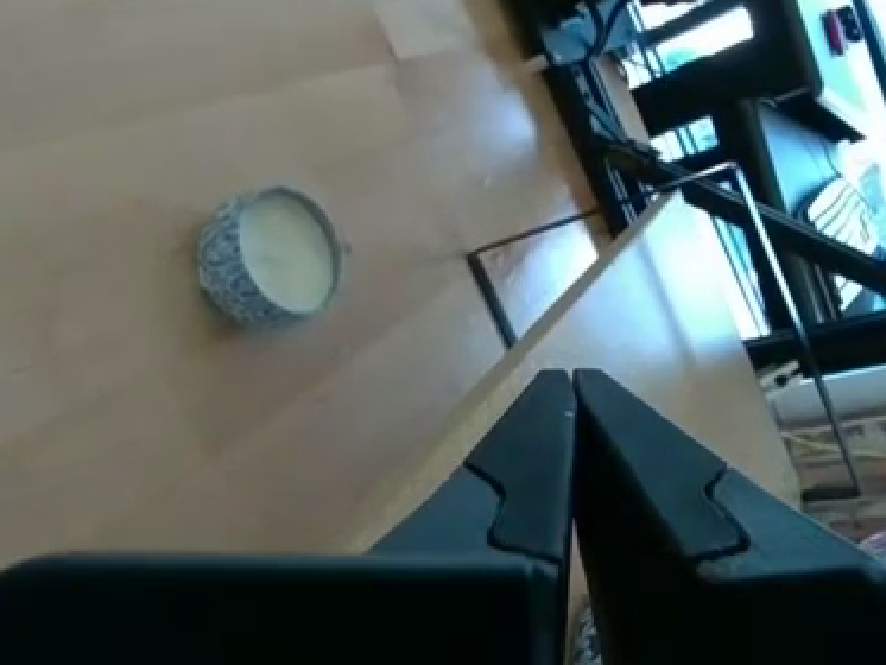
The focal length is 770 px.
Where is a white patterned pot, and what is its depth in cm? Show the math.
Position in the image: (267, 245)
Edges: (201, 264), (342, 249)
Size in pixels = √((342 - 201)² + (264 - 249)²) = 142 px
Physical size ≈ 6.6 cm
Distance from the camera = focal length × physical size / size in pixels = 770 × 6.6 / 142 = 35.8 cm
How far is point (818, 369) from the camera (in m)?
0.623
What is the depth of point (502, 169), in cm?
56.2
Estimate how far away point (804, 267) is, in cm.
66.6
